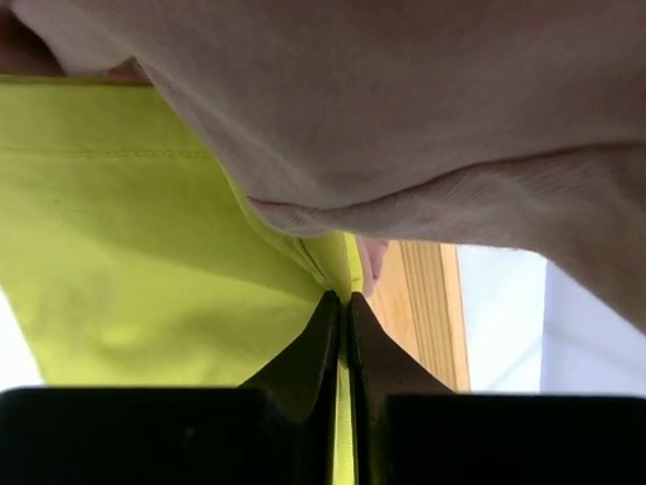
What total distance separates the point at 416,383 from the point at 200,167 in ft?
0.456

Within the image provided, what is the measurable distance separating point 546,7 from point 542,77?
0.46 inches

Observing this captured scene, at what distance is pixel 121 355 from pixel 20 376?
0.078m

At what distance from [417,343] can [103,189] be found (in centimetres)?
33.0

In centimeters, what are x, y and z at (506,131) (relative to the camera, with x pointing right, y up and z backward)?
(3.4, 2.0, -8.9)

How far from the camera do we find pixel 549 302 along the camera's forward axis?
610 millimetres

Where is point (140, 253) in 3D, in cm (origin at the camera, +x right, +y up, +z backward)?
(-7.4, -0.5, -20.6)

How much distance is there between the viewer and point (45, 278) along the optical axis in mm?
215

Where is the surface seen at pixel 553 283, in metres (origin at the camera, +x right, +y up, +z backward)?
(0.283, -0.050, -0.594)

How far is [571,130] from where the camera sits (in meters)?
0.086

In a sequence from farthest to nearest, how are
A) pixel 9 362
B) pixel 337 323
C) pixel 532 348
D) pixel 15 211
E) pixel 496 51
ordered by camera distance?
pixel 532 348 > pixel 9 362 > pixel 15 211 > pixel 337 323 > pixel 496 51

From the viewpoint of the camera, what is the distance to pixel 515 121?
87 millimetres

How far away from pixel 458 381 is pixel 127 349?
0.303 meters

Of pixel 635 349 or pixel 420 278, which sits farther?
pixel 635 349

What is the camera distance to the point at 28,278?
21.5 cm

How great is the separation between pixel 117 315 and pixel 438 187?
6.45 inches

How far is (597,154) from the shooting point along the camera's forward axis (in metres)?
0.087

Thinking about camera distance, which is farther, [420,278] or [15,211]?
[420,278]

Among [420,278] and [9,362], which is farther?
[420,278]

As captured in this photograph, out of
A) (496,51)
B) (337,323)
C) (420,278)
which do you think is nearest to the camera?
(496,51)

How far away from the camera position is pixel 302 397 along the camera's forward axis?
7.5 centimetres

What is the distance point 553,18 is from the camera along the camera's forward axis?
0.231 feet

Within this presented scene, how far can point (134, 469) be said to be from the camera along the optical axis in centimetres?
3.2
